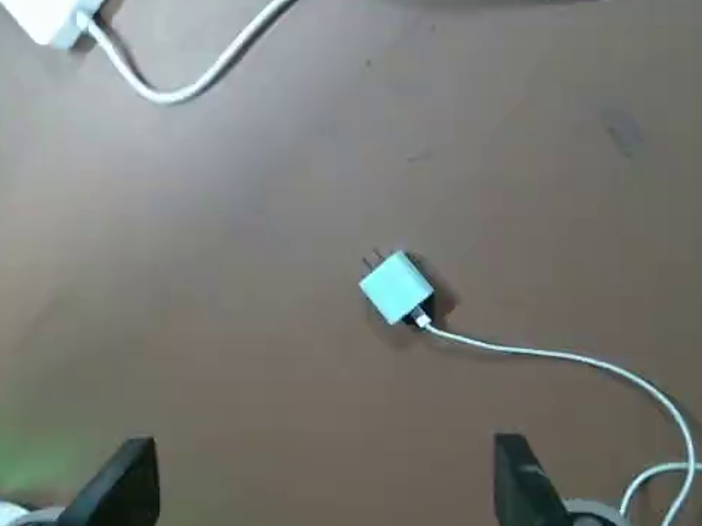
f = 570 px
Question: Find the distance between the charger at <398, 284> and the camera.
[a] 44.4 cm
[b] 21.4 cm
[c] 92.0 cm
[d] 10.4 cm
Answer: [a]

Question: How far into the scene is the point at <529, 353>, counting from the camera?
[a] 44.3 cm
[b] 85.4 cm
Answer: [a]

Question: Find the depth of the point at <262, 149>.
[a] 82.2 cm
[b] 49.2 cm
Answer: [b]

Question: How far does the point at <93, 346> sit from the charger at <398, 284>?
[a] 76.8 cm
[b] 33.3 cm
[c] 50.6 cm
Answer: [b]

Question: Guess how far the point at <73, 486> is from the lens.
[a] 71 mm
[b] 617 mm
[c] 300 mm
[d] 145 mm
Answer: [b]

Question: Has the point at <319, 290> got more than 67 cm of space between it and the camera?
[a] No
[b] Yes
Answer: [a]

